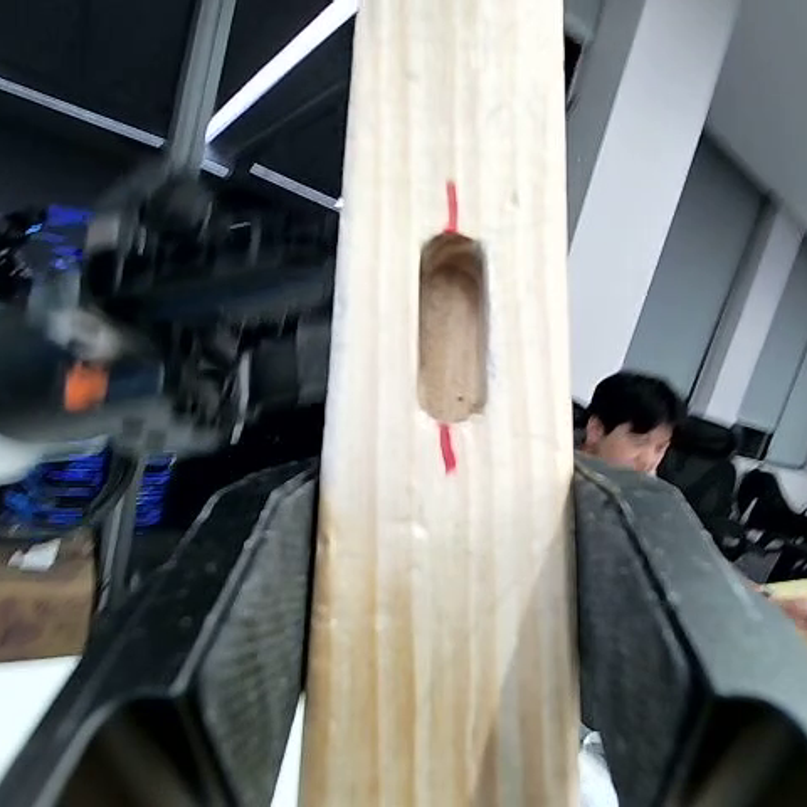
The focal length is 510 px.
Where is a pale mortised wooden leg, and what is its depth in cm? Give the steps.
Location: (446, 152)
Edge pixels: (327, 403), (569, 403)
Span in pixels = 569 - 327 = 242 px
True span ≈ 4.0 cm
Distance = focal length * true span / span in pixels = 510 * 4.0 / 242 = 8.4 cm
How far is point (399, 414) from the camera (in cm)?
8.1
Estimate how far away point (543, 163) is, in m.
0.093
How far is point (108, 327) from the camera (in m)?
0.132
